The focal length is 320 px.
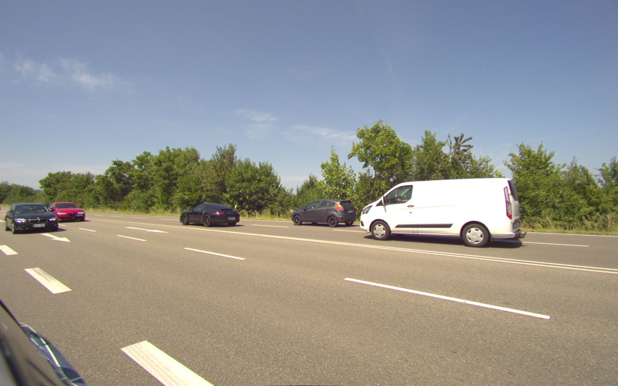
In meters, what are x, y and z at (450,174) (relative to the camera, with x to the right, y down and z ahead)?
(8.74, -0.99, 19.24)

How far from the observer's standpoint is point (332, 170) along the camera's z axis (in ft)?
85.8

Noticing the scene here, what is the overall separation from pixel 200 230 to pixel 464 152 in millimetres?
16613

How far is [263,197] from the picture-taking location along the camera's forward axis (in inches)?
1401

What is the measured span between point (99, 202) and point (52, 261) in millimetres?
66242

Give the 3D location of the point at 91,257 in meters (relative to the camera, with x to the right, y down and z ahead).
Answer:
(-5.82, 1.75, 8.77)

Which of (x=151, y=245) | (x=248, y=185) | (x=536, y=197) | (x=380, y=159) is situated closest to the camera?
(x=536, y=197)

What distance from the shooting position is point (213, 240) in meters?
12.2

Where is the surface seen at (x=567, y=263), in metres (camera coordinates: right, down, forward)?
(5.59, 1.48, 6.80)

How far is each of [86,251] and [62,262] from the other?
182 centimetres

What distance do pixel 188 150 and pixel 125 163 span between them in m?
21.7

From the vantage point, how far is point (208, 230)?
16246mm

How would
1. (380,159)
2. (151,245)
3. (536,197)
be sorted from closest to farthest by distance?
1. (536,197)
2. (151,245)
3. (380,159)

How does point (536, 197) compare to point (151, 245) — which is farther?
point (151, 245)

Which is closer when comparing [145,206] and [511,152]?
[511,152]

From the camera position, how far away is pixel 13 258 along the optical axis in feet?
28.8

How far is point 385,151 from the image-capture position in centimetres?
2162

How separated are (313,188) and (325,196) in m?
4.51

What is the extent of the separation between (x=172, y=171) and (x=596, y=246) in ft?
138

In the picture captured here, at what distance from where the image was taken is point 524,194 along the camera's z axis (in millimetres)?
8488

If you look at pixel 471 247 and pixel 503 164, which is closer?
pixel 471 247

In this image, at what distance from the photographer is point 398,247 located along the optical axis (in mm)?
9501

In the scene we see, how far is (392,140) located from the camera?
76.5 feet
